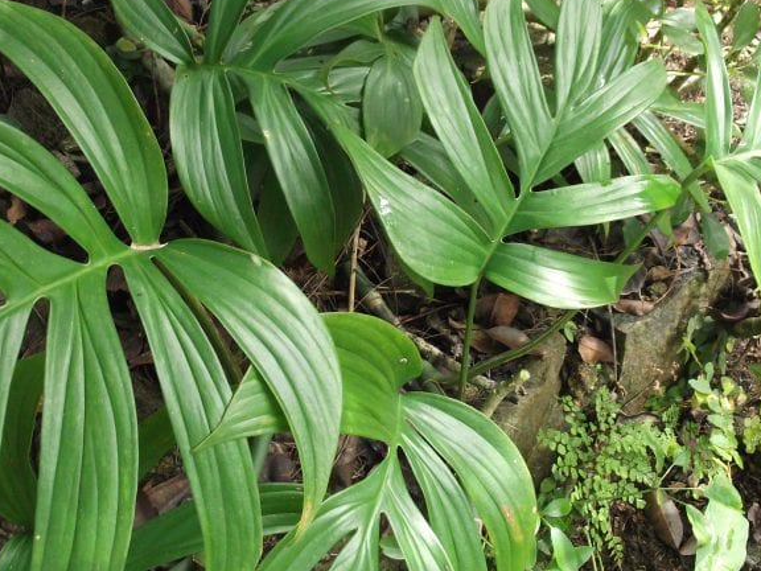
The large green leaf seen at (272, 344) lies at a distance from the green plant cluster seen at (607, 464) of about 661 mm.
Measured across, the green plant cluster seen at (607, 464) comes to 171 mm.
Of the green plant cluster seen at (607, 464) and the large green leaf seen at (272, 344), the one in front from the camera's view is the large green leaf.
